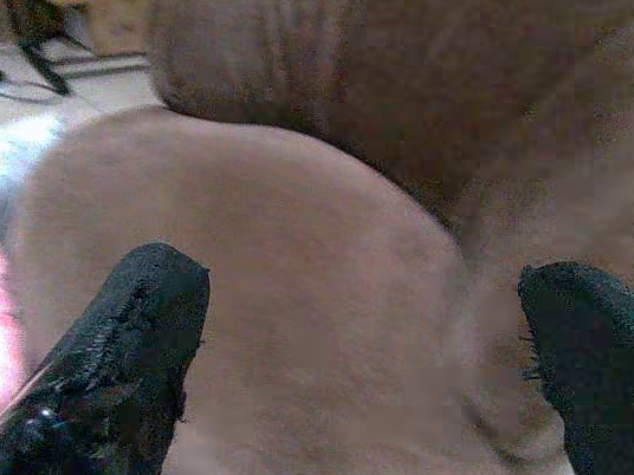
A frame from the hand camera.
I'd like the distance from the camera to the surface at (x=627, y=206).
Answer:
339 mm
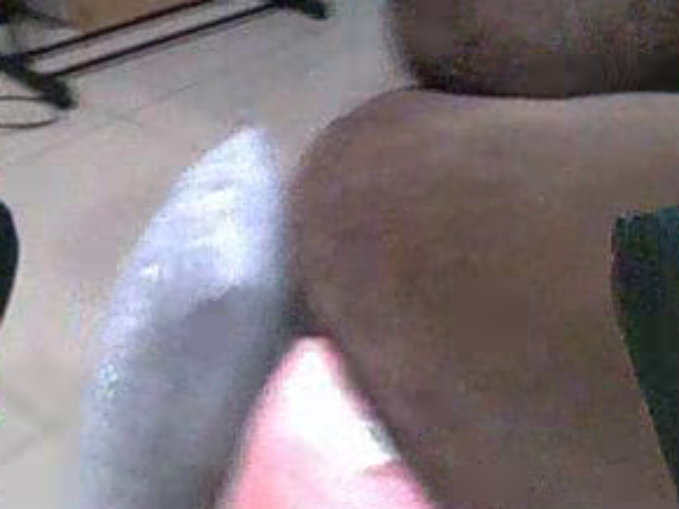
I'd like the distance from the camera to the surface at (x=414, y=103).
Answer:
837 mm
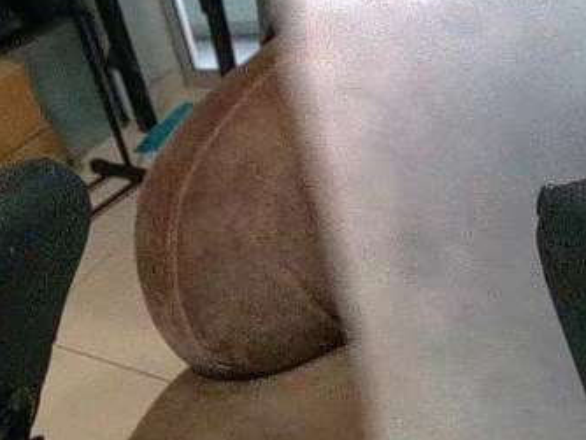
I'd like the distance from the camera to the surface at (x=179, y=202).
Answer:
690 mm
